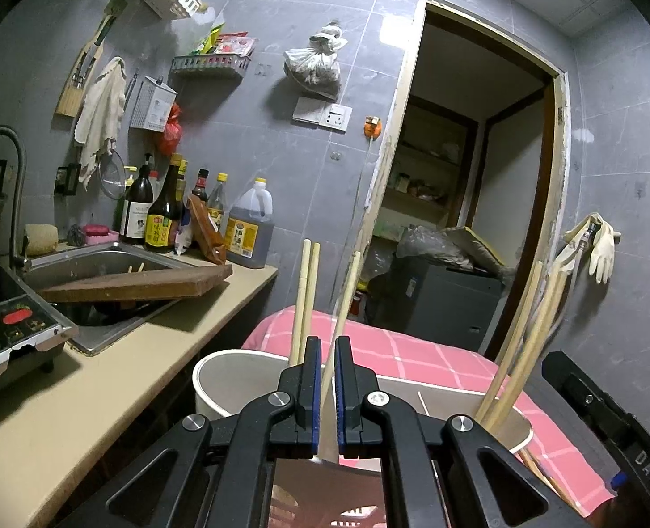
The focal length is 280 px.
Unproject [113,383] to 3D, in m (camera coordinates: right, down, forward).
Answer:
(-0.209, 0.115, 0.191)

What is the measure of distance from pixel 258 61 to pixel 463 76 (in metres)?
1.47

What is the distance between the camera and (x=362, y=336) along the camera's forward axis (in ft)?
1.52

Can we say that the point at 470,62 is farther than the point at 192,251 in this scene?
Yes

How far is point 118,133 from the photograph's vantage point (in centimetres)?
53.5

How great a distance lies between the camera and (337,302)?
864 millimetres

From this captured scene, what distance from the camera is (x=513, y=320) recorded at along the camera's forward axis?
890 mm

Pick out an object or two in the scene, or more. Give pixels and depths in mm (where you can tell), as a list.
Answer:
- open doorway (470,197): 1871 mm
- wooden board (144,286): 303 mm
- induction cooker (5,331)
- white slotted utensil holder (215,376): 117 mm
- beige counter (112,376): 199 mm
- sink (94,264): 491 mm

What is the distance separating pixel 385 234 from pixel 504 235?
916mm

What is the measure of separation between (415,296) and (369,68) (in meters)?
0.98

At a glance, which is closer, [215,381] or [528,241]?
[215,381]

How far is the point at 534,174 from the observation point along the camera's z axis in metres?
1.10

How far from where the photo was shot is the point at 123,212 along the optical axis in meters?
0.61

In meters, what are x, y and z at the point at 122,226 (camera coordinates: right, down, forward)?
(-0.567, -0.112, 0.612)

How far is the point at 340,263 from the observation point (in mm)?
840

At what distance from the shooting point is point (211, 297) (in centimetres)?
47.5

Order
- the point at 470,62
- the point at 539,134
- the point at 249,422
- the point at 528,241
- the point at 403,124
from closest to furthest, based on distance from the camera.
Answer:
the point at 249,422 → the point at 528,241 → the point at 539,134 → the point at 470,62 → the point at 403,124

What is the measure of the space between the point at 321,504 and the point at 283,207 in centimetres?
78.8
